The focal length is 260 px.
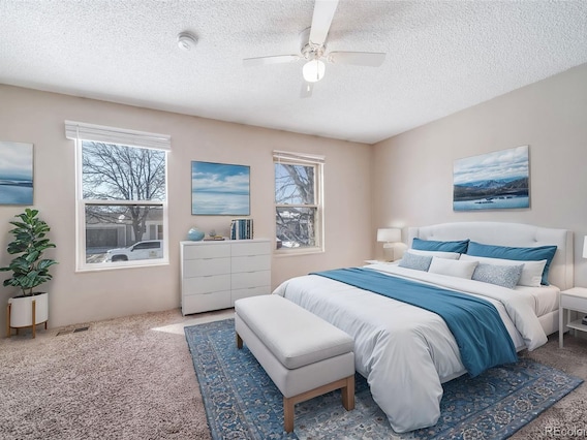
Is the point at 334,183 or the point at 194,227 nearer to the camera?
the point at 194,227

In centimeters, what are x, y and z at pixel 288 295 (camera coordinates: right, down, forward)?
(-6, 78, 269)

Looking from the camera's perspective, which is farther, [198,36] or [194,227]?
[194,227]

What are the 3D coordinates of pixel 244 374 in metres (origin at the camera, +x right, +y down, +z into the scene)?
(-0.39, 1.19, 2.00)

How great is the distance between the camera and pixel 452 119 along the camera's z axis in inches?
148

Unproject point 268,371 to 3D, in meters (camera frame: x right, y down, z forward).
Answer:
(-0.17, 0.98, 1.69)

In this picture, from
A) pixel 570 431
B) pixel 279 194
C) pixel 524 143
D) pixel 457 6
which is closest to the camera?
pixel 570 431

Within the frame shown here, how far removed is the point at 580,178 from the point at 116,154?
200 inches

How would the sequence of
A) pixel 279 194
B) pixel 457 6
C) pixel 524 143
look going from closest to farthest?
pixel 457 6
pixel 524 143
pixel 279 194

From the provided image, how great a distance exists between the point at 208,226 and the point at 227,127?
4.91 feet

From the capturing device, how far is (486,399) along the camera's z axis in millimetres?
1760

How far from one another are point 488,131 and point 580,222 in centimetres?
136

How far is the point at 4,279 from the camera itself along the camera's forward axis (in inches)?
102

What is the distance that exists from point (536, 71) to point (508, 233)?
167cm

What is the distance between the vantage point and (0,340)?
247 centimetres

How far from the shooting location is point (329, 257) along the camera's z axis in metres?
4.71

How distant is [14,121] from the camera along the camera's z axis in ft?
8.68

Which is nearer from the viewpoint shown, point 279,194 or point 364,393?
point 364,393

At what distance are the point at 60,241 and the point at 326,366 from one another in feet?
10.5

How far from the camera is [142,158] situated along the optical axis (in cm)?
336

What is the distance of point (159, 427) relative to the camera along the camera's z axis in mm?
1468

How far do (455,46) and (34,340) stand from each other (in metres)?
4.80

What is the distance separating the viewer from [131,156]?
3.31m
